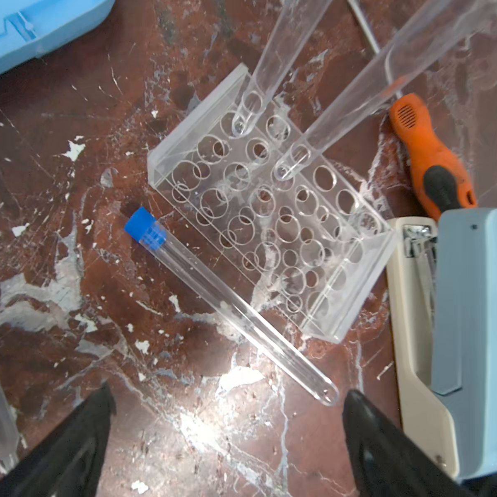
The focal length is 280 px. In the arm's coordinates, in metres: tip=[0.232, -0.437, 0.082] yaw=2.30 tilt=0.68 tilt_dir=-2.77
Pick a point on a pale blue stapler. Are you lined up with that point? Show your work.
Pale blue stapler: pixel (475, 322)
Going straight down, the gripper lands at: (190, 362)
Offset right in the image ≈ 0.147 m
Offset up in the image ≈ 0.020 m
Image right, in the arm's axes = (cos(yaw), sin(yaw)) = (cos(2.30), sin(2.30)) = (-0.666, 0.746)
Image up, in the arm's axes = (-sin(yaw), cos(yaw)) = (-0.746, -0.666)
Move = offset right × image right + offset up × image up = 0.147 × (-0.666, 0.746) + 0.020 × (-0.746, -0.666) = (-0.113, 0.096) m
Goal = tip + move = (0.232, -0.437) + (-0.113, 0.096) = (0.119, -0.341) m
Distance to move = √((-0.113)² + 0.096²) = 0.148 m
Lined up (within 0.02 m)? 0.148 ≥ 0.02, so no
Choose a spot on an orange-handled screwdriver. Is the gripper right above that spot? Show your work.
Orange-handled screwdriver: pixel (433, 158)
Going straight down, the gripper lands at: (190, 362)
Offset right in the image ≈ 0.169 m
Offset up in the image ≈ 0.124 m
Image right, in the arm's axes = (cos(yaw), sin(yaw)) = (cos(2.30), sin(2.30)) = (-0.666, 0.746)
Image up, in the arm's axes = (-sin(yaw), cos(yaw)) = (-0.746, -0.666)
Move = offset right × image right + offset up × image up = 0.169 × (-0.666, 0.746) + 0.124 × (-0.746, -0.666) = (-0.205, 0.043) m
Goal = tip + move = (0.232, -0.437) + (-0.205, 0.043) = (0.027, -0.394) m
Distance to move = √((-0.205)² + 0.043²) = 0.209 m
Lined up (within 0.02 m)? 0.209 ≥ 0.02, so no
